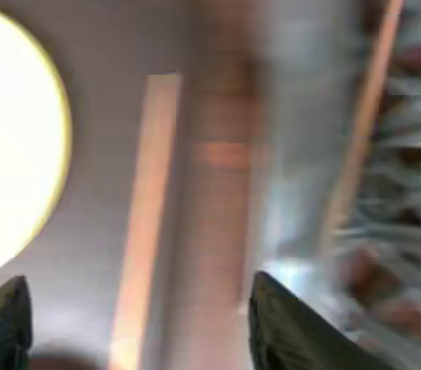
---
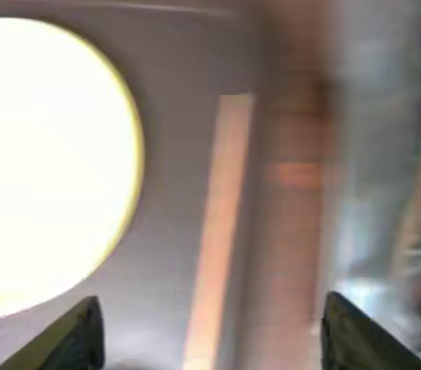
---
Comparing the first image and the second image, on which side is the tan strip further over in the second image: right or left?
Right.

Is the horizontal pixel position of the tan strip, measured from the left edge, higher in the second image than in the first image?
Yes.

